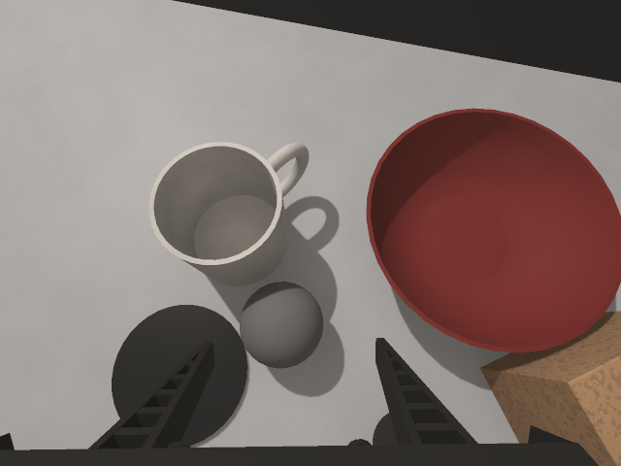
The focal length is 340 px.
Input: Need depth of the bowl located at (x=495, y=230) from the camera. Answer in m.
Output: Roughly 0.282 metres
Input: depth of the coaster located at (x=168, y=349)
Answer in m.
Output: Roughly 0.252 metres
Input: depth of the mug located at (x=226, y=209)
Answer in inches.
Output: Roughly 11.2 inches
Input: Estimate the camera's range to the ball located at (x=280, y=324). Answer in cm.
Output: Roughly 20.7 centimetres
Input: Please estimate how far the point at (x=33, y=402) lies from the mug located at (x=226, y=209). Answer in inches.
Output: Roughly 7.6 inches
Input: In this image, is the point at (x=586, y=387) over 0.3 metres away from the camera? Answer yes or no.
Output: No
